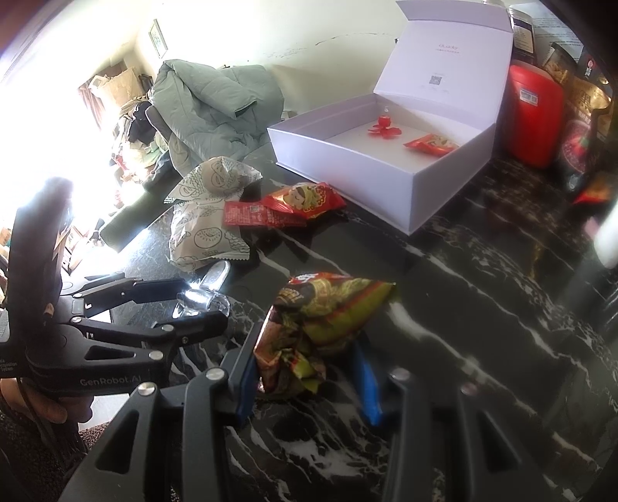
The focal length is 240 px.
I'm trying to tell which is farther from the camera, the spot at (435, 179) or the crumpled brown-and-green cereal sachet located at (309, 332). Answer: The spot at (435, 179)
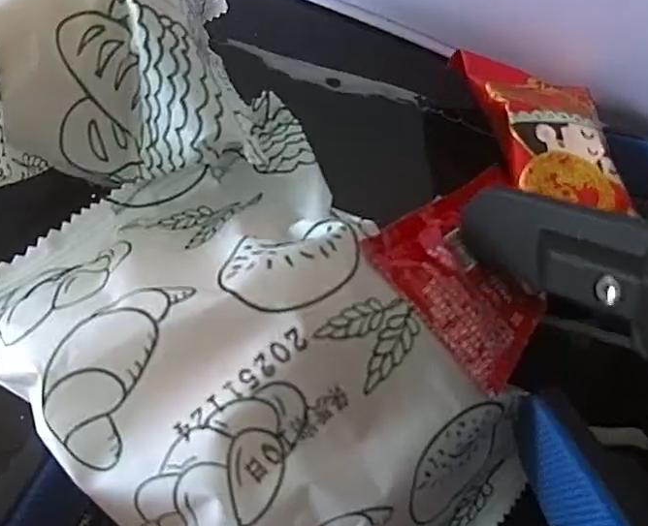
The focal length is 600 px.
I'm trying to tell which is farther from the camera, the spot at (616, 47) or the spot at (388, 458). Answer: The spot at (616, 47)
